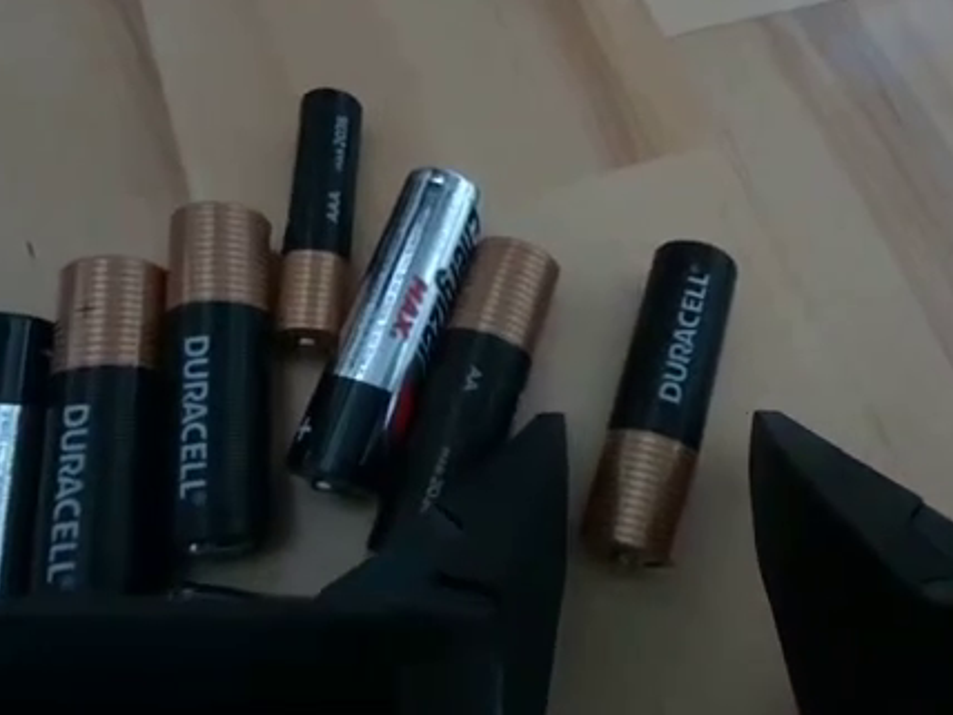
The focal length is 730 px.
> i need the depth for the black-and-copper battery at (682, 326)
about 108 millimeters
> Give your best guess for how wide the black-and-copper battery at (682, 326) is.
about 14 millimeters
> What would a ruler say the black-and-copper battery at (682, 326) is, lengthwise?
about 49 millimeters
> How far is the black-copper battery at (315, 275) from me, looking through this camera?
about 107 millimeters
